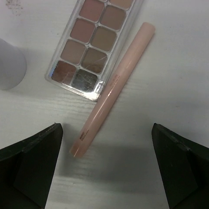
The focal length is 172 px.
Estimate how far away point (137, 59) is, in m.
0.149
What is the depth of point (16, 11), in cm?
16.3
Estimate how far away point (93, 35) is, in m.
0.153
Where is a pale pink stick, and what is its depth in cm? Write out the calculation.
Position in the image: (114, 87)
Endpoints: (74, 156), (150, 24)
Size in pixels = sqrt((150 - 74)^2 + (156 - 24)^2) = 152 px
Actual size: about 13.2 cm
Depth = focal length * actual size / size in pixels = 172 * 13.2 / 152 = 14.9 cm
